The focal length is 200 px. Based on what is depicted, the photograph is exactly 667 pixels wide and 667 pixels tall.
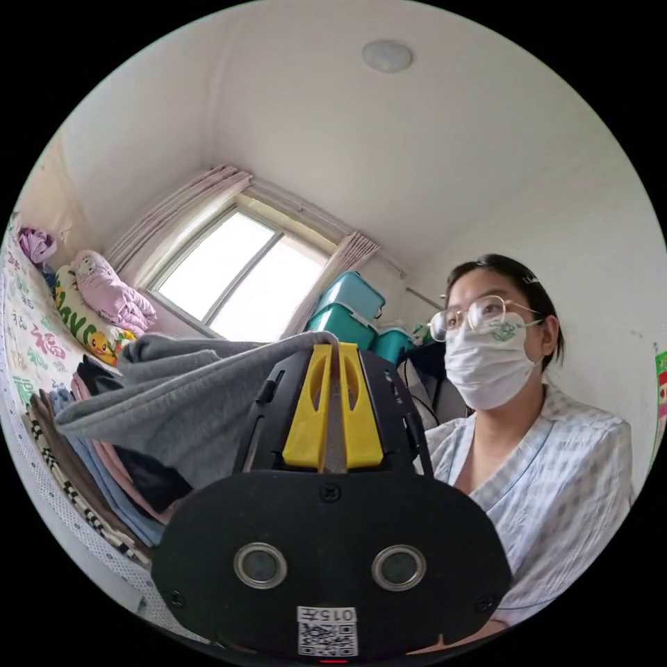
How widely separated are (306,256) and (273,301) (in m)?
0.803

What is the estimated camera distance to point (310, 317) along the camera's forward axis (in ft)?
6.168

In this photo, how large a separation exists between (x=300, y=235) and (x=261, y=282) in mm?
897

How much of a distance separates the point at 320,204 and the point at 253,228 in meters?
0.974

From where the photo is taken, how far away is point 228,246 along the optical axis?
210.0 cm

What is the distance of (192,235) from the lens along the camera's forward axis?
71.88 inches

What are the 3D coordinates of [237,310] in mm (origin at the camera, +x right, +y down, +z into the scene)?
(-1090, -322, 2003)

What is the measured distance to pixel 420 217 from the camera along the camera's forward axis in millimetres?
1886

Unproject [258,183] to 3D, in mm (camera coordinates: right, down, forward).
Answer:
(-1081, -2186, 2093)

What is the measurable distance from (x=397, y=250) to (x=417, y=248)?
0.288 m

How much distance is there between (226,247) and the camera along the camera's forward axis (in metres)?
2.089

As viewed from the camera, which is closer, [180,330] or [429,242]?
[180,330]

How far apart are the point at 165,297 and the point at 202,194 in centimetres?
135.8

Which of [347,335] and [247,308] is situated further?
[247,308]

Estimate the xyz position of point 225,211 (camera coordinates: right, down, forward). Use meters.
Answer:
(-1.550, -1.793, 2.129)

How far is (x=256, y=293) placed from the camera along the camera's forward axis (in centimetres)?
212.3

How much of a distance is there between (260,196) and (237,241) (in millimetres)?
738

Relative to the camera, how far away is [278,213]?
2.233 meters

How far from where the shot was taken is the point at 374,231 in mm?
2309

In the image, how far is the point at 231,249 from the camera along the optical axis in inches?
83.16

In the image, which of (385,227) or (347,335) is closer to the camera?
(347,335)
